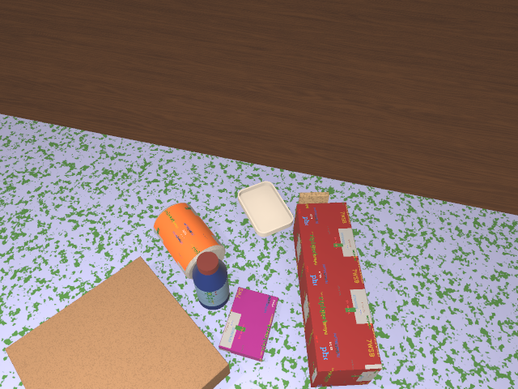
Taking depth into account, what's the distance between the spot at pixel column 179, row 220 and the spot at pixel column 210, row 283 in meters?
0.129 meters.
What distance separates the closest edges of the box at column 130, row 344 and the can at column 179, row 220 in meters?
0.035 meters.
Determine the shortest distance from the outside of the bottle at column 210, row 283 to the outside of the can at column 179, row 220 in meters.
0.008 meters.
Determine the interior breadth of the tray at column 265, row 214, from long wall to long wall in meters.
0.067 meters.
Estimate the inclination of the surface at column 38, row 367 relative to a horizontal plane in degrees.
0 deg.
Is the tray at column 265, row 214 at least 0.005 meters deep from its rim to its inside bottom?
Yes.
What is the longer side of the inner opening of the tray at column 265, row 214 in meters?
0.100 meters.
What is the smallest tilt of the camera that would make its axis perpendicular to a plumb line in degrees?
53 deg.
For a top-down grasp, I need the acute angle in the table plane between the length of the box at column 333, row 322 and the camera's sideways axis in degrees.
87 deg.
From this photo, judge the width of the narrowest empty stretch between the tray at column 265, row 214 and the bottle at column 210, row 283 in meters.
0.106 meters.
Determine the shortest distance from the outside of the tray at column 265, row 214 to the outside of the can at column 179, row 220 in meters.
0.076 meters.
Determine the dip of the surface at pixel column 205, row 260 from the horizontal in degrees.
0 deg.
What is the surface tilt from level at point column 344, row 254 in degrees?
0 deg.
